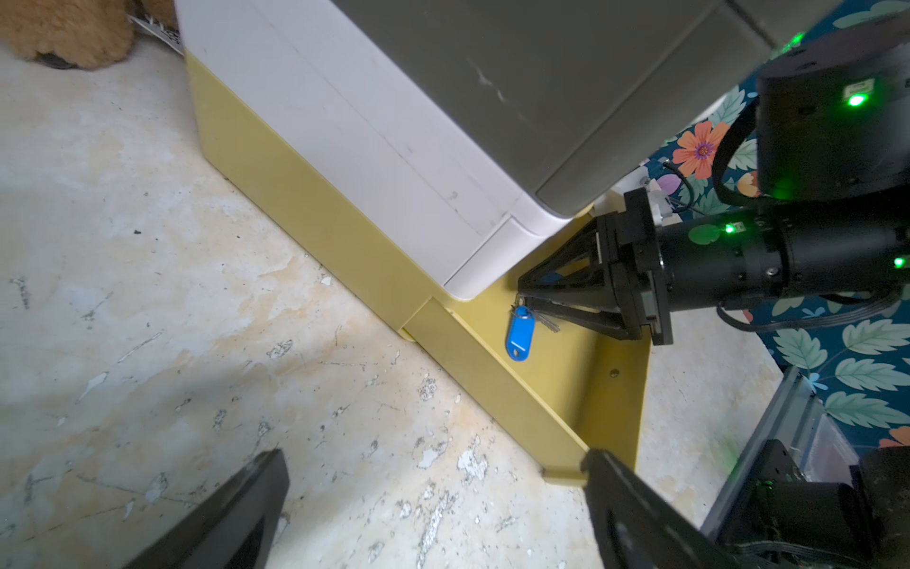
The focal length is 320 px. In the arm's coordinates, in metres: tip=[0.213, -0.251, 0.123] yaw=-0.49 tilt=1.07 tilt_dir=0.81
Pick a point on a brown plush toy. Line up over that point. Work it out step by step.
Brown plush toy: pixel (68, 42)
Spot straight below the gripper: (354, 476)
Offset right in the picture ≈ -0.203 m
Offset up in the picture ≈ 0.207 m
Picture right, in the arm's axes = (cos(yaw), sin(yaw)) = (cos(-0.49), sin(-0.49)) = (0.882, -0.471)
Picture up, in the arm's axes = (-sin(yaw), cos(yaw)) = (0.471, 0.882)
Move = offset right × picture right + offset up × picture up = -0.203 × (0.882, -0.471) + 0.207 × (0.471, 0.882) = (-0.082, 0.278) m
New position = tip + move = (0.213, -0.251) + (-0.082, 0.278) = (0.131, 0.027) m
Length of the move = √((-0.082)² + 0.278²) = 0.290 m
Lined up before moving (within 0.02 m)? 0.290 ≥ 0.02, so no
